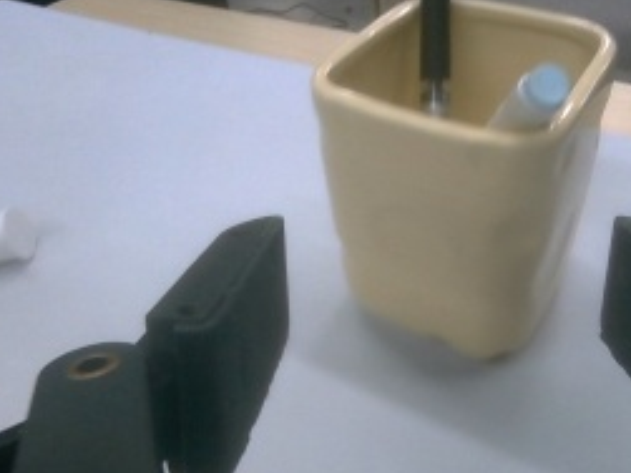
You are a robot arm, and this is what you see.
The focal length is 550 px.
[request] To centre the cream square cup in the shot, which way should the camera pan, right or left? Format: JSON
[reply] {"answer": "right"}
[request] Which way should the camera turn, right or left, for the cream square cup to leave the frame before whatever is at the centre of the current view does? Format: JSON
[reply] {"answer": "left"}
